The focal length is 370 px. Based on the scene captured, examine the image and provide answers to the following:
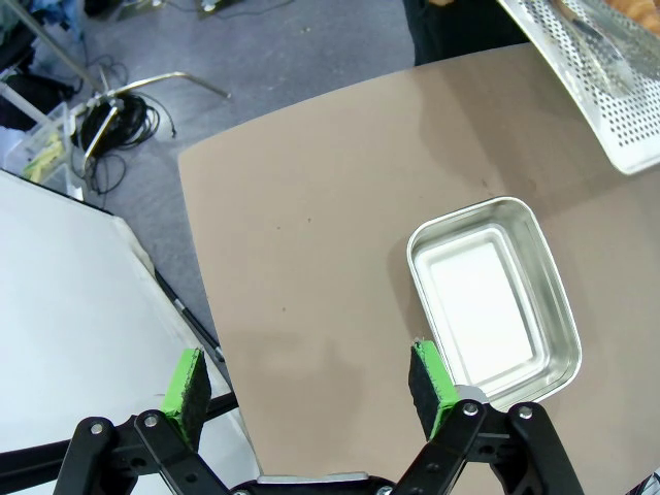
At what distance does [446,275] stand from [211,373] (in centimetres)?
104.7

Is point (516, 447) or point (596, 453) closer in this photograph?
point (516, 447)

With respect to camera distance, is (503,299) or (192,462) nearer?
(192,462)

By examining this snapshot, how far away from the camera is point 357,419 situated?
337 mm

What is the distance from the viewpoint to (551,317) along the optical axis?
0.319 m

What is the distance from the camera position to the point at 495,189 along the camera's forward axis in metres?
0.368

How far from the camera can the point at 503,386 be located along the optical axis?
326 millimetres

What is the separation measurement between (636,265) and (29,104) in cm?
220.1

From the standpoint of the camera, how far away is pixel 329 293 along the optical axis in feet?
1.200

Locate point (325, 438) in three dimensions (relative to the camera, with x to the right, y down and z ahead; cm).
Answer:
(-0.5, 18.2, 33.6)

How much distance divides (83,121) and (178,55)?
580 millimetres

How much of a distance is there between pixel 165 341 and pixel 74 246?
1.390ft

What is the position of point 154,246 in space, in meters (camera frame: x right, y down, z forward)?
(-0.681, -0.023, 1.342)

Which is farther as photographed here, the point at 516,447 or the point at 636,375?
the point at 636,375

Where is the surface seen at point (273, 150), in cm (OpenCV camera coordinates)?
(-6.3, -11.5, 40.4)

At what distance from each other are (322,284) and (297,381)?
9.9 centimetres

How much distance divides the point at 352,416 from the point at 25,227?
37.86 inches

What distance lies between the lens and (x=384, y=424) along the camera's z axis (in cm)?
33.3

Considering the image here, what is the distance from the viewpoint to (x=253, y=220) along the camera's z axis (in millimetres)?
390

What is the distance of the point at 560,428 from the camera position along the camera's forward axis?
307mm

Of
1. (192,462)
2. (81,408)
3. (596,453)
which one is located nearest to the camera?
(192,462)

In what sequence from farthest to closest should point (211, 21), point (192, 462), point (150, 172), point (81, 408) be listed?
point (211, 21), point (150, 172), point (81, 408), point (192, 462)

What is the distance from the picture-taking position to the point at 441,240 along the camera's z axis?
1.190ft
